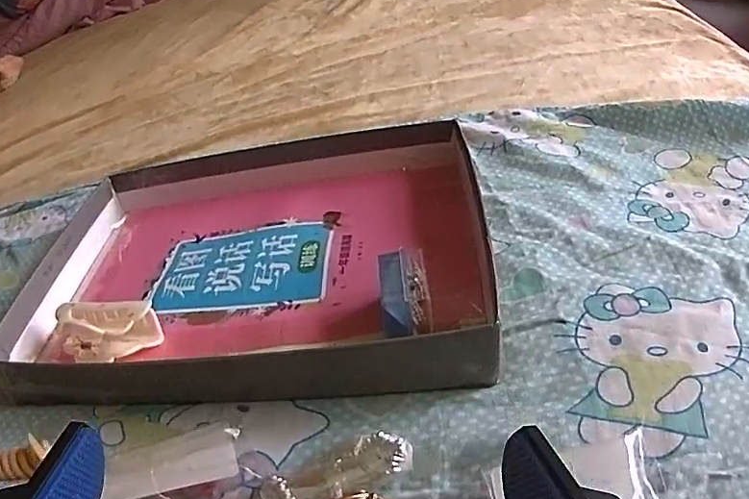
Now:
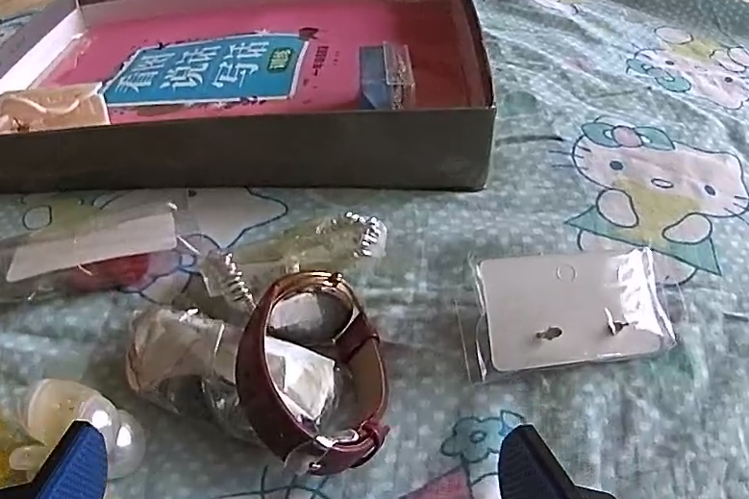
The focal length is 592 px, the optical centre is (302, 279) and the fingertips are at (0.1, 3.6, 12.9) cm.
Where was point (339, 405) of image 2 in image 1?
out of view
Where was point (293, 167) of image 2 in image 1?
[331, 382]
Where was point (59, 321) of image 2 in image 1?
out of view
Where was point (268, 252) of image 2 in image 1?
[315, 476]
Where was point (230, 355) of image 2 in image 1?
out of view
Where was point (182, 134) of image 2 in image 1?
[230, 364]
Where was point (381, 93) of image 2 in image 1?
[400, 310]
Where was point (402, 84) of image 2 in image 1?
[418, 297]
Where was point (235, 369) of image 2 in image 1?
out of view
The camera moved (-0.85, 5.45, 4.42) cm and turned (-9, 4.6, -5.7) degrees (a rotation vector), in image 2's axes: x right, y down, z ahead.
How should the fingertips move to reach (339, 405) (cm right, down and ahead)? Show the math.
In image 1: out of view, so can't triangulate
Estimated depth ≈ 19.0 cm
Right of the camera = (x − centre x) × depth / focal length = (339 − 302) × 19.0 / 592 = 1.2 cm
Down from the camera = (y − centre y) × depth / focal length = (405 − 279) × 19.0 / 592 = 4.0 cm
Offset = (right, down, depth) − fingertips = (1.2, 4.0, 19.0) − (0.1, 3.6, 12.9) = (1.1, 0.4, 6.1) cm
Between the fingers? no
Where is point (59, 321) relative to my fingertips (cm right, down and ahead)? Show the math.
In image 1: out of view, so can't triangulate
Estimated depth ≈ 22.0 cm
Right of the camera ≈ -9.6 cm
Down from the camera ≈ 1.7 cm
Offset = (right, down, depth) − fingertips = (-9.6, 1.7, 22.0) − (0.1, 3.6, 12.9) = (-9.7, -1.9, 9.1) cm
Between the fingers? no
